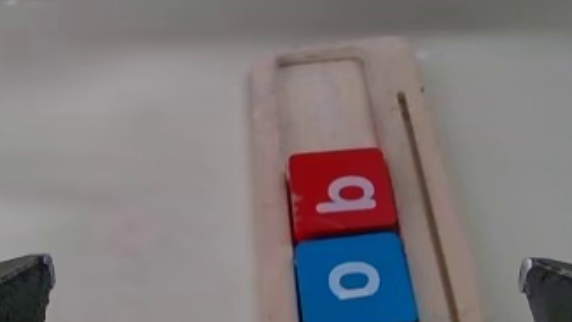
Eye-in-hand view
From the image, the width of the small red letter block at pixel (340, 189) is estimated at 30 millimetres.
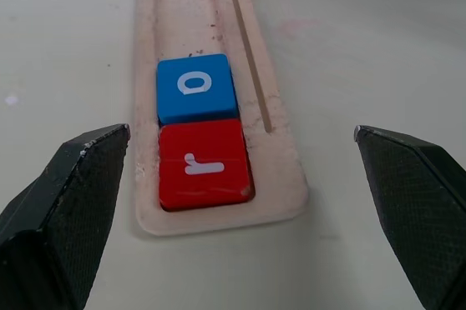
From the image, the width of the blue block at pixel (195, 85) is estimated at 29 millimetres.
